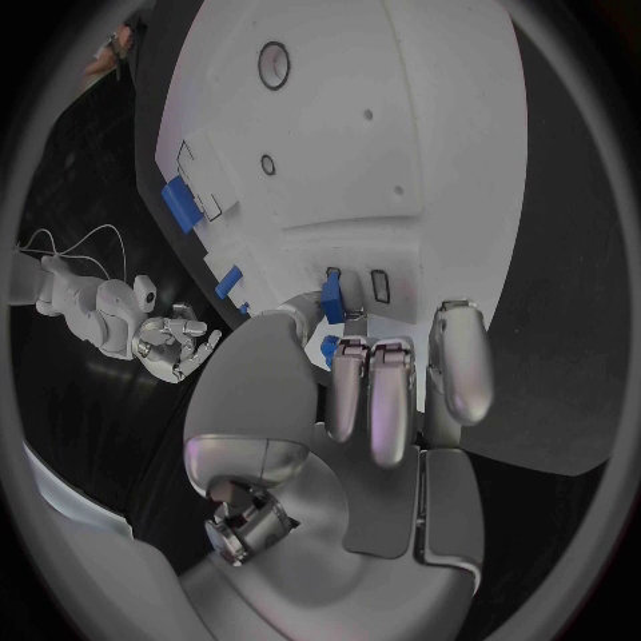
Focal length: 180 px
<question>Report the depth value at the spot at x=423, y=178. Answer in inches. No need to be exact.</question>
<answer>3 in</answer>
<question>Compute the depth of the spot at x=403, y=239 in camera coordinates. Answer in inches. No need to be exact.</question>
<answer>4 in</answer>
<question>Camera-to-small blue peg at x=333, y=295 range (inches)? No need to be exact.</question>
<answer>5 in</answer>
